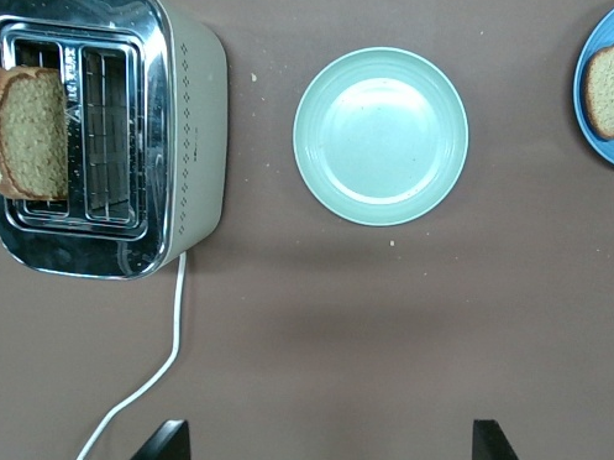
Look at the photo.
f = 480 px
Aligning the claw with the toaster near (143, 69) in the gripper frame takes 16 centimetres left and 18 centimetres up.
The approach-axis offset between the TCP and the toaster near (143, 69) is 23 centimetres.
